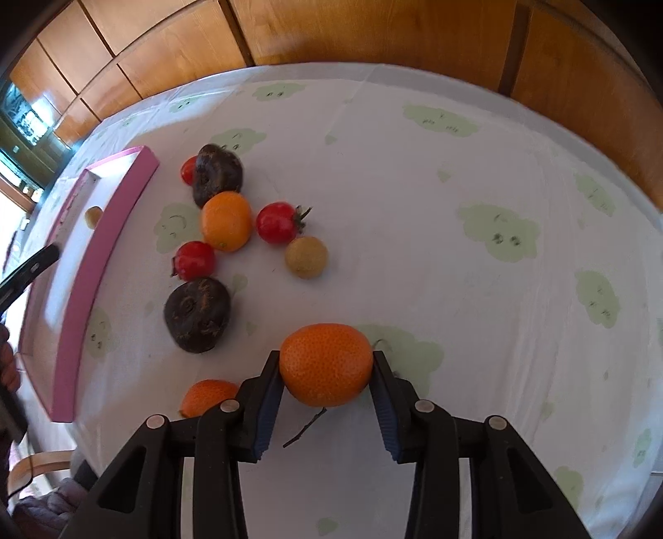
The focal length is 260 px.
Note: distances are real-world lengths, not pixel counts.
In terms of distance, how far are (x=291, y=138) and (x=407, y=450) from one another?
0.722 feet

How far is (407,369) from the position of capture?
12.1 centimetres

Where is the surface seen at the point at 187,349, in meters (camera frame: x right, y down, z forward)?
(-0.078, 0.034, 0.125)

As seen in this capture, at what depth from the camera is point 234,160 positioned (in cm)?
14.7

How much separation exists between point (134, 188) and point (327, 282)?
0.731 ft

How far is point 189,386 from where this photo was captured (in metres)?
0.132

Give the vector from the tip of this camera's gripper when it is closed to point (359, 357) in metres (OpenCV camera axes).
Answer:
(0.012, -0.009, -0.030)

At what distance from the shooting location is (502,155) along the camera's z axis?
154 mm

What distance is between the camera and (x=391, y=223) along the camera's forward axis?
0.148 m

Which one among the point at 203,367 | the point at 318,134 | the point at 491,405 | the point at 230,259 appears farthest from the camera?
the point at 318,134

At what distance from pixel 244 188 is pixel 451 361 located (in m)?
0.180

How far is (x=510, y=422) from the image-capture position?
101 millimetres

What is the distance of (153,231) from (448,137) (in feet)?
0.854

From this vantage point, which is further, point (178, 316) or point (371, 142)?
point (371, 142)

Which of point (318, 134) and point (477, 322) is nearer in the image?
point (477, 322)

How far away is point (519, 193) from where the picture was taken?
14.1cm

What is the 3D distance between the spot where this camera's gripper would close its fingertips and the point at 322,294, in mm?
35

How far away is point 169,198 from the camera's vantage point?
7.40 inches

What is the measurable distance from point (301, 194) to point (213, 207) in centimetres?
6.0

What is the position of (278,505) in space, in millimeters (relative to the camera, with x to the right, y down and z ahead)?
(-27, 121, 103)

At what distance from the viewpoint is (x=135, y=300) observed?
0.159m

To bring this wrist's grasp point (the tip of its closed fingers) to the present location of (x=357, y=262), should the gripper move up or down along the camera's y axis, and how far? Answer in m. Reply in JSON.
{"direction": "up", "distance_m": 0.051}

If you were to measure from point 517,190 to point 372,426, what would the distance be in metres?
0.191

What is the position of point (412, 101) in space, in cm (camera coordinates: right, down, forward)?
(8.2, -17.9, 18.5)

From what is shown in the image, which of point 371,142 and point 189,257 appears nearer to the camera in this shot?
point 189,257

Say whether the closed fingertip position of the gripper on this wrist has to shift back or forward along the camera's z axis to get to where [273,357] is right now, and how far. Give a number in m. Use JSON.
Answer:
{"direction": "back", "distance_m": 0.020}

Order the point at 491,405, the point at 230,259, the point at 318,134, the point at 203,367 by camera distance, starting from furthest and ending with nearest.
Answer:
1. the point at 318,134
2. the point at 230,259
3. the point at 203,367
4. the point at 491,405
